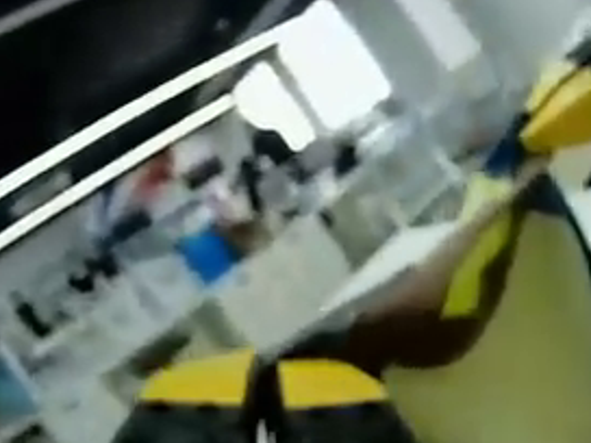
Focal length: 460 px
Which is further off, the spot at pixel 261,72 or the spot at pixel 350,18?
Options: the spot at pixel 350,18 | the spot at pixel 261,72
the spot at pixel 261,72
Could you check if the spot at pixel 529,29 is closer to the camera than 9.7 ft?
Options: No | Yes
No
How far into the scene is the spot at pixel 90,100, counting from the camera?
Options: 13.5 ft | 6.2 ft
13.5 ft
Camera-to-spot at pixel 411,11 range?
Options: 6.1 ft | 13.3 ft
13.3 ft
